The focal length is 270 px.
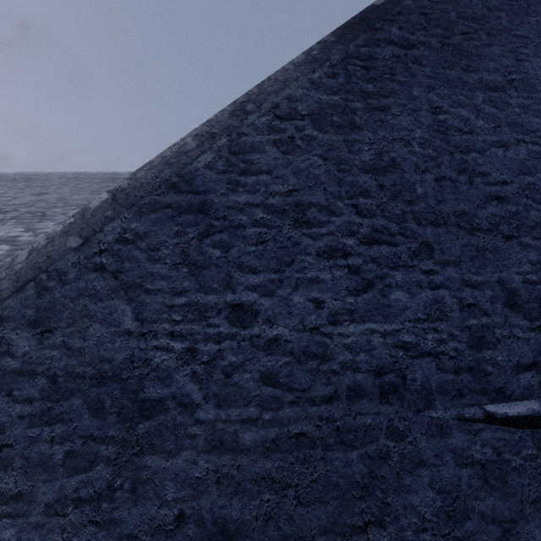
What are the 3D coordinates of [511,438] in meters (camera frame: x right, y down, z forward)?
(1.81, 1.26, 2.03)

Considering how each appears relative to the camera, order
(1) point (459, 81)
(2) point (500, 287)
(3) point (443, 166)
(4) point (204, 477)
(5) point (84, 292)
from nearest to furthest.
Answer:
(4) point (204, 477), (5) point (84, 292), (2) point (500, 287), (3) point (443, 166), (1) point (459, 81)

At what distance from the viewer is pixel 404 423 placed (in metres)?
1.98

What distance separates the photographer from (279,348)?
2.01 metres

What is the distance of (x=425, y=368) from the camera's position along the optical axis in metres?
2.08

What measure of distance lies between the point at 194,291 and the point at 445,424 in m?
2.12

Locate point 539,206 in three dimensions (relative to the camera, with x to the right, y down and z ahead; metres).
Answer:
(2.47, -0.59, 2.48)

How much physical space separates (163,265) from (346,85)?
2.37m

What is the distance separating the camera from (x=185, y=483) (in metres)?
1.78

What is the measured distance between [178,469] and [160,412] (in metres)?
0.38

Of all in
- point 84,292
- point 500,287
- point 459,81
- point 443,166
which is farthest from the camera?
point 459,81

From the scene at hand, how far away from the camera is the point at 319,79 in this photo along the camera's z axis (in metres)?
2.58

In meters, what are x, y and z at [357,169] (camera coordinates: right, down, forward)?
(0.78, -0.90, 2.40)

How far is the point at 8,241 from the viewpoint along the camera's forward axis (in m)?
4.57

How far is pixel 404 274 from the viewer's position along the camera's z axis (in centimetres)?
222

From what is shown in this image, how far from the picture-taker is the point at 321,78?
2.58m

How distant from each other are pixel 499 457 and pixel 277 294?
79.6 inches

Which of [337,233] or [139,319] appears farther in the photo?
[337,233]

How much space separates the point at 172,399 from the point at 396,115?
10.2ft

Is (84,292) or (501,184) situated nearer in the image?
(84,292)

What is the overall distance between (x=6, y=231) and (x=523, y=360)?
7516 mm

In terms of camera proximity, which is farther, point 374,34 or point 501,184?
point 374,34

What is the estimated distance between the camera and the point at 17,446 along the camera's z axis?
5.70ft
